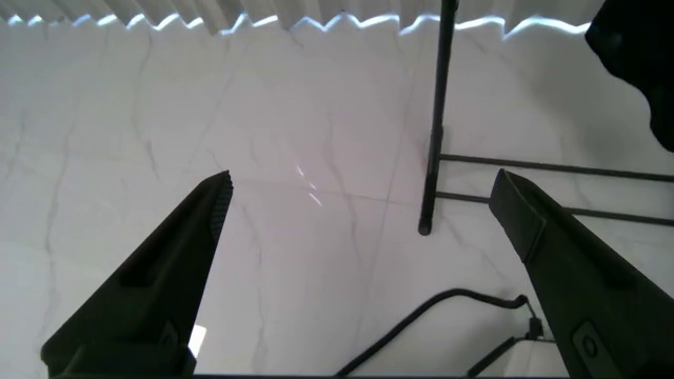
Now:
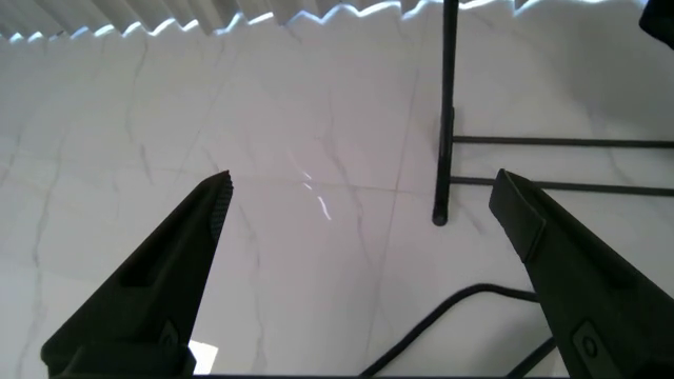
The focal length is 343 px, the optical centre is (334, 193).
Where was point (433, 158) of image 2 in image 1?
[422, 172]
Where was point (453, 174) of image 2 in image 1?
[438, 189]
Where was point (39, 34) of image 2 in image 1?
[39, 18]
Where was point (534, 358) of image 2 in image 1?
[492, 357]
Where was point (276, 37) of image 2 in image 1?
[279, 41]
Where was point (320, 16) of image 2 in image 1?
[323, 23]
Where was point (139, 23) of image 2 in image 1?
[143, 16]
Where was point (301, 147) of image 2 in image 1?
[302, 154]
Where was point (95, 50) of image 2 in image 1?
[98, 39]
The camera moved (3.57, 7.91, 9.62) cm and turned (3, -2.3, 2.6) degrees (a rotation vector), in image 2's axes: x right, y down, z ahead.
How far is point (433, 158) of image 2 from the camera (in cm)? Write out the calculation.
In image 1: (422, 172)
Lens distortion: small
Corrected for the turn = (422, 172) rotated by (-3, 2.3, -2.6) degrees = (436, 186)
Parallax in y = 186 - 158 = 28 px
Pixels from centre = 186 - 193 = -7 px
Depth = (focal length * move down - pixels from centre * move ahead) / parallax = (343 * 7.91 - (-7) * 9.62) / 28 = (2713.13 - (-67.34)) / 28 = 2780.47 / 28 = 99.3 cm
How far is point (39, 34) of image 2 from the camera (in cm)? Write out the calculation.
In image 1: (39, 18)
Lens distortion: small
Corrected for the turn = (39, 18) rotated by (-3, 2.3, -2.6) degrees = (62, 58)
Parallax in y = 58 - 34 = 24 px
Pixels from centre = 58 - 193 = -135 px
Depth = (focal length * move down - pixels from centre * move ahead) / parallax = (343 * 7.91 - (-135) * 9.62) / 24 = (2713.13 - (-1298.7)) / 24 = 4011.83 / 24 = 167.2 cm
